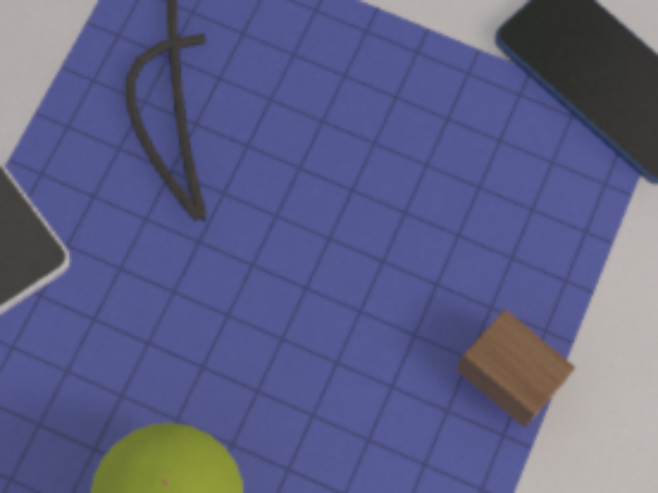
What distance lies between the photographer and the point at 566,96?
3.257 feet

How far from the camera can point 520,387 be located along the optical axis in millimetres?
895

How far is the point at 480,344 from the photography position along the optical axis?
35.53 inches

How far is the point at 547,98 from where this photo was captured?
100.0 centimetres

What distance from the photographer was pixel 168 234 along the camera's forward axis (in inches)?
37.31

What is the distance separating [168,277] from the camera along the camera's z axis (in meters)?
0.937

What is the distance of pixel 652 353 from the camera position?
3.090 ft

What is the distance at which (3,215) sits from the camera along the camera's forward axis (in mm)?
936
